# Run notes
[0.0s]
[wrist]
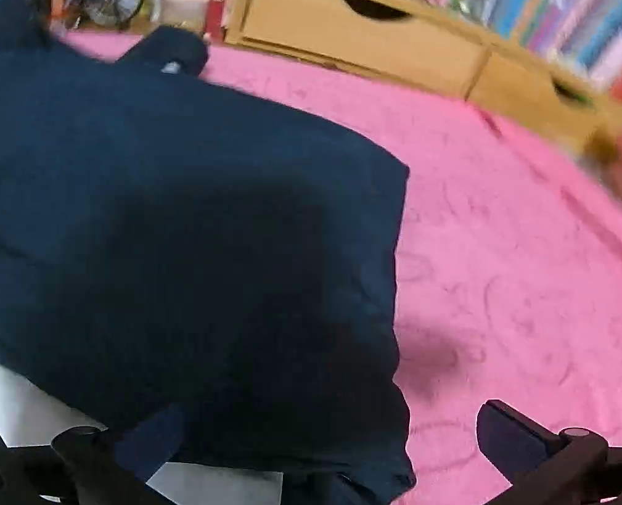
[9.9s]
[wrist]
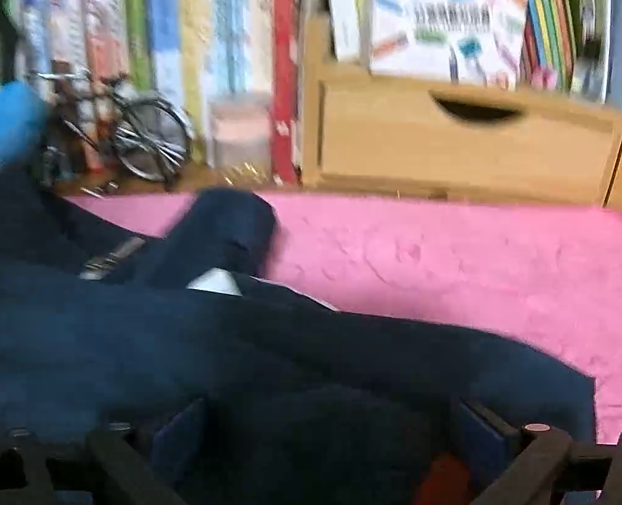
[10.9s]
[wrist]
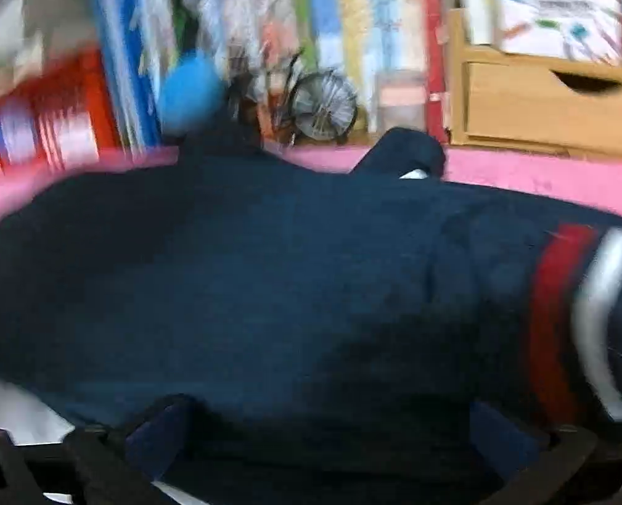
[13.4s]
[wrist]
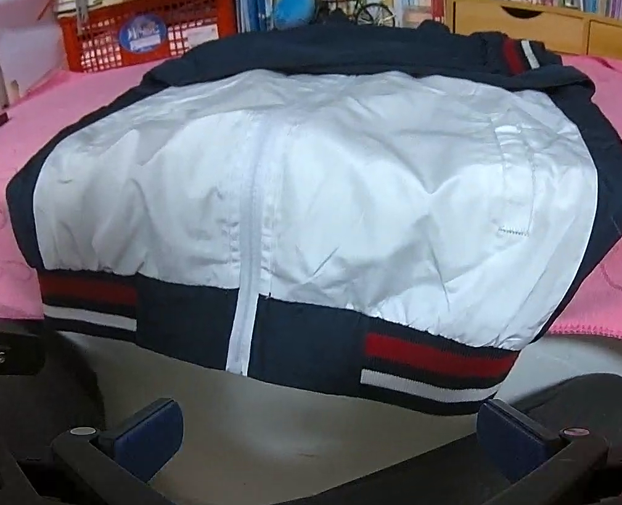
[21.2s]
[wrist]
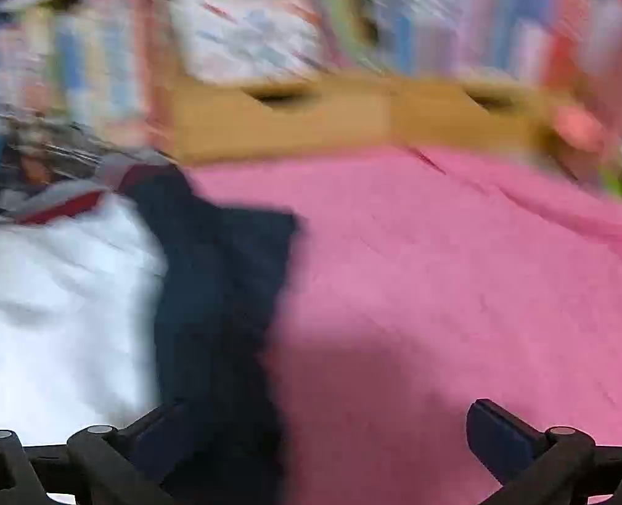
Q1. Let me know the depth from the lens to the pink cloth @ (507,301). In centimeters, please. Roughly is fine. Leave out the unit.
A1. 26

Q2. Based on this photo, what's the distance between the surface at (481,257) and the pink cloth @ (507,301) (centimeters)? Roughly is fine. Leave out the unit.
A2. 5

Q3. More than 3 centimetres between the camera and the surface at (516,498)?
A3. yep

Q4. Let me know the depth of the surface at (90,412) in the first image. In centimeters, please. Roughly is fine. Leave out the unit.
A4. 13

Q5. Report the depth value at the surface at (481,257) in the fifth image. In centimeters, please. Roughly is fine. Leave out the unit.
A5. 30

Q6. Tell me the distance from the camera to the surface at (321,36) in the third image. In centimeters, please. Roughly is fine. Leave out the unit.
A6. 43

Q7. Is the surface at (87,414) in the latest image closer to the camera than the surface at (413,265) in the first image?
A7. yep

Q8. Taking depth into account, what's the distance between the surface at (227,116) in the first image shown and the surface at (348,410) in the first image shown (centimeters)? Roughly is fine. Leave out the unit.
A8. 17

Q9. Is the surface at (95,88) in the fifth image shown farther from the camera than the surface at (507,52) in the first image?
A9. yep

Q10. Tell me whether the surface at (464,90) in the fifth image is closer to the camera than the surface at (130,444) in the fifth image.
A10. nope

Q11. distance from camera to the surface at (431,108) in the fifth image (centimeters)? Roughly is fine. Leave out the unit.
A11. 48

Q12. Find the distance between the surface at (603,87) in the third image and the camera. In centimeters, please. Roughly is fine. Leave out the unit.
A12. 32

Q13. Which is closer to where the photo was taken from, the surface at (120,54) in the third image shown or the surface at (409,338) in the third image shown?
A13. surface at (409,338) in the third image shown

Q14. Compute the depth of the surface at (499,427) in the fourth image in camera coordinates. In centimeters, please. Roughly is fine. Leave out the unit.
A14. 11

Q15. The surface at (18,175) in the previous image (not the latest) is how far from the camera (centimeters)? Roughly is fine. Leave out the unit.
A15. 31

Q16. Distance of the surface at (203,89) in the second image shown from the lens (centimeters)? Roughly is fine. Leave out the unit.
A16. 35

